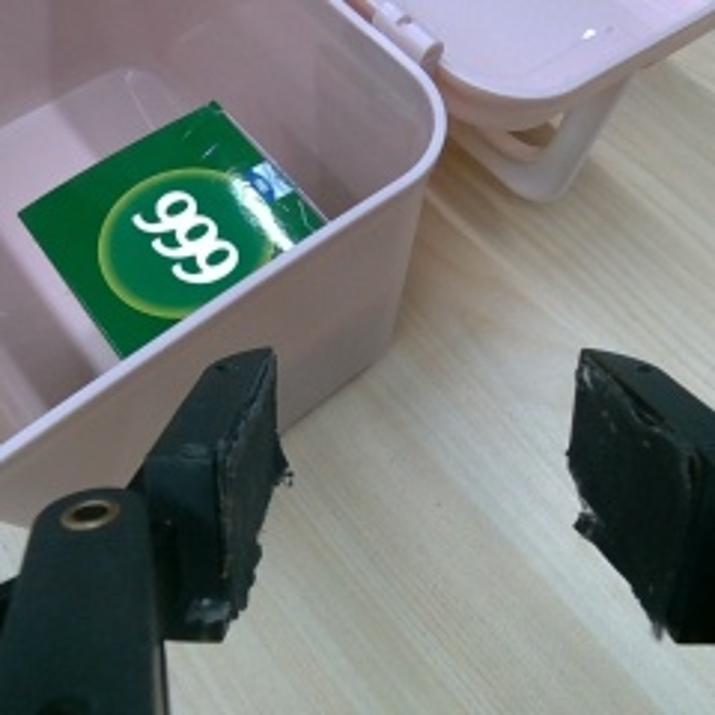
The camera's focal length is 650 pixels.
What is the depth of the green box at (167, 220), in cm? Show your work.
True size ≈ 7.1 cm
Edge pixels: (72, 284), (263, 157)
Size in pixels = √((263 - 72)² + (284 - 157)²) = 229 px
Distance = focal length × true size / size in pixels = 650 × 7.1 / 229 = 20.2 cm
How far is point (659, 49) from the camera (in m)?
0.203
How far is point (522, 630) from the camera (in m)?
0.232
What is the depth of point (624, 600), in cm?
23.7
